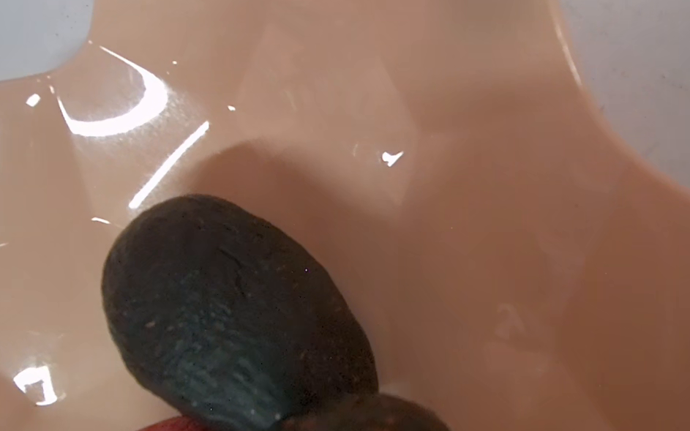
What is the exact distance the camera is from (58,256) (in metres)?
0.187

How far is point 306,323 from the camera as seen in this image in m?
0.132

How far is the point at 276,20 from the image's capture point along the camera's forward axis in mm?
153

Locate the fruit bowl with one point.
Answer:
(622, 282)

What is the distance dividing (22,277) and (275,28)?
0.127 m

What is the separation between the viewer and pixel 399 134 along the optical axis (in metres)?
0.153

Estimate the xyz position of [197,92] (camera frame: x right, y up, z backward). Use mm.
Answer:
(-51, 40, -171)

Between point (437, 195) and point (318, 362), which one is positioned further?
point (437, 195)

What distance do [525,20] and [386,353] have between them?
0.101 metres

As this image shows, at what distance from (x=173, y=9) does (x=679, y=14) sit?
15.9cm

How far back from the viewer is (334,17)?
144 mm

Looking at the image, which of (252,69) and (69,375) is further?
(69,375)

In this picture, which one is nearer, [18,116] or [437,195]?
[437,195]

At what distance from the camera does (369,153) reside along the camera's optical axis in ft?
0.522

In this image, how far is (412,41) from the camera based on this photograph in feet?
0.436

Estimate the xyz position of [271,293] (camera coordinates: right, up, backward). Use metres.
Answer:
(-0.020, -0.020, -0.134)

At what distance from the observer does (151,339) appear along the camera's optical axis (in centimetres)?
13.5

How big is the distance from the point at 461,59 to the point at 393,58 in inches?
0.87
